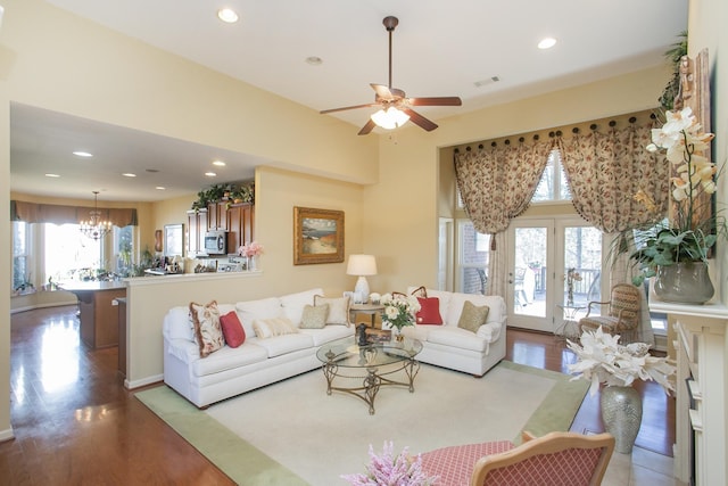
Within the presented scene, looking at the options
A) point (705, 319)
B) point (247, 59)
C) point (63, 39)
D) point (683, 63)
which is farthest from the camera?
point (247, 59)

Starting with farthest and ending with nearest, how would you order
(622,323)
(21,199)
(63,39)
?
(21,199) → (622,323) → (63,39)

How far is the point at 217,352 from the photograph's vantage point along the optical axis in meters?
3.65

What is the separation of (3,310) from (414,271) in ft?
16.8

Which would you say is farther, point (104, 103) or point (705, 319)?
point (104, 103)

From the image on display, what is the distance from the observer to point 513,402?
3596mm

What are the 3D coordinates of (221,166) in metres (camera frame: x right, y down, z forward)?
(-2.15, -1.15, 5.24)

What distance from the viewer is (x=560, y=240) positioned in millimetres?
6102

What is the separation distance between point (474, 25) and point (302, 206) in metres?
3.54

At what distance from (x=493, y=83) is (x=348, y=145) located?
2452 mm

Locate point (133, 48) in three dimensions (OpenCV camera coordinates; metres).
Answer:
(-2.30, -1.94, 3.47)

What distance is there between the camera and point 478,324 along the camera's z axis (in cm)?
449

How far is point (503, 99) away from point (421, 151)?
5.02 ft

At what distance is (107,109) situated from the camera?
10.8 ft

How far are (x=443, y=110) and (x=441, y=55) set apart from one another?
164cm

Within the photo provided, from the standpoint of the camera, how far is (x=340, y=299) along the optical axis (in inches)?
203

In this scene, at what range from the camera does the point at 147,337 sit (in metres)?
4.11

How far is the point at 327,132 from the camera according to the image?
559cm

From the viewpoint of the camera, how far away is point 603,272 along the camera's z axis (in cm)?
571

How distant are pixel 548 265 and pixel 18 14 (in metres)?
7.37

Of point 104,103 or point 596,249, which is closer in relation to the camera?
point 104,103

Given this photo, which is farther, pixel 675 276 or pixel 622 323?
pixel 622 323

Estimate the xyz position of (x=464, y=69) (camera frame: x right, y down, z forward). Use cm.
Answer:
(122, -210, 421)
